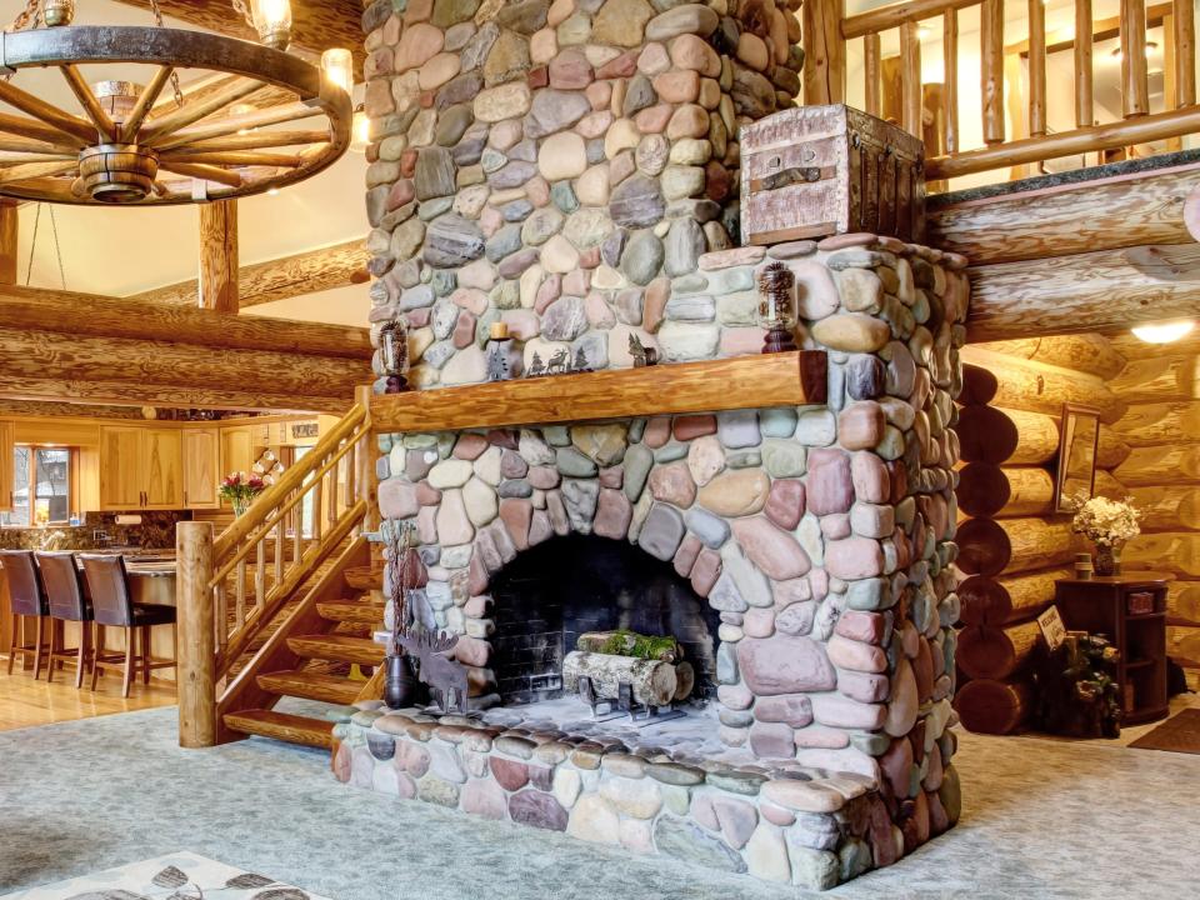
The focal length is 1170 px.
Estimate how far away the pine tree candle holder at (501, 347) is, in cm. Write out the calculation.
Endpoints: (501, 321), (504, 380)
Actual span ≈ 26.3 cm
Apparent span = √((504 - 501)² + (380 - 321)²) = 59 px
Depth = focal length × actual span / apparent span = 1170 × 26.3 / 59 = 521.5 cm
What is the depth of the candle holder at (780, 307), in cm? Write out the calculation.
Endpoints: (775, 261), (779, 352)
Actual span ≈ 33.3 cm
Apparent span = √((779 - 775)² + (352 - 261)²) = 91 px
Depth = focal length × actual span / apparent span = 1170 × 33.3 / 91 = 428.1 cm
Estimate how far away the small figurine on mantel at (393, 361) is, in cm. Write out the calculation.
Endpoints: (390, 319), (396, 393)
Actual span ≈ 35.3 cm
Apparent span = √((396 - 390)² + (393 - 319)²) = 74 px
Depth = focal length × actual span / apparent span = 1170 × 35.3 / 74 = 558.1 cm
